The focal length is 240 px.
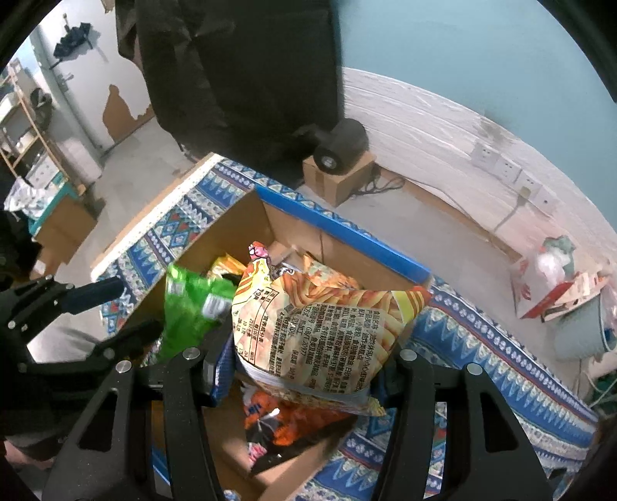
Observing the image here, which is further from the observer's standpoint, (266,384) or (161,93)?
(161,93)

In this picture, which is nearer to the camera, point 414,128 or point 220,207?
point 220,207

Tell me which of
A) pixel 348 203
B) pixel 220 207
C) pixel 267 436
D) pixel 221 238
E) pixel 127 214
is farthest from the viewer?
pixel 127 214

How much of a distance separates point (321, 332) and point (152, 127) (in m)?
2.341

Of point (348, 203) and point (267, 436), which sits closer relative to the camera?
point (267, 436)

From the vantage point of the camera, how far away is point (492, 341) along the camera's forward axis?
219mm

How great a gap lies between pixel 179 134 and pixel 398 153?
789 mm

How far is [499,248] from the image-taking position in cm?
66.2

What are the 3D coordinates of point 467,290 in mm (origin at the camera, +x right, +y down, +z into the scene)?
(554, 134, 629)

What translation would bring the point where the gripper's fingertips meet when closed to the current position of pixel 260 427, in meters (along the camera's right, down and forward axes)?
(-0.029, 0.096, 0.009)

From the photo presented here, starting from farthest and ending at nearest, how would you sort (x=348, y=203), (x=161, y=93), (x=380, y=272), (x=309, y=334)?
(x=348, y=203) → (x=161, y=93) → (x=380, y=272) → (x=309, y=334)

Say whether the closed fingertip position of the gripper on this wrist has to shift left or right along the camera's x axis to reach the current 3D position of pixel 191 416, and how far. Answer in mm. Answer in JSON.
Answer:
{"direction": "left", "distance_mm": 31}

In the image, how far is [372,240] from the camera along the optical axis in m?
0.213

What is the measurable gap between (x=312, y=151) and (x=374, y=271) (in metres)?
0.688

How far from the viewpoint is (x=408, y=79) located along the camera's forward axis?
1.749 ft

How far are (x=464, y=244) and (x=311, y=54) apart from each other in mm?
813

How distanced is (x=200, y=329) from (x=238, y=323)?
12.0 centimetres

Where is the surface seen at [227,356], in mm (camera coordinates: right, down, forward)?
(-27, 40, 81)

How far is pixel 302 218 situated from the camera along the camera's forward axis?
26.6 centimetres

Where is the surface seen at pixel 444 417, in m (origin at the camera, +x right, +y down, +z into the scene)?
(0.179, 0.207, 0.195)

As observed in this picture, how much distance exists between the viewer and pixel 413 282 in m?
0.209

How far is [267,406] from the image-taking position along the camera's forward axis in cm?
14.7

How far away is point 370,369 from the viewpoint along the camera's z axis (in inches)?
2.86

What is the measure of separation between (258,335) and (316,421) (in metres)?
0.110

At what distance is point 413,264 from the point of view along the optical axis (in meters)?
0.193

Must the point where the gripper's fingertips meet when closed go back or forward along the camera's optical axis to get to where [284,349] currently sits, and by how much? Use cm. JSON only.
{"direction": "back", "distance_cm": 5.0}

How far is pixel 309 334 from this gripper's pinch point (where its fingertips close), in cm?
5.0
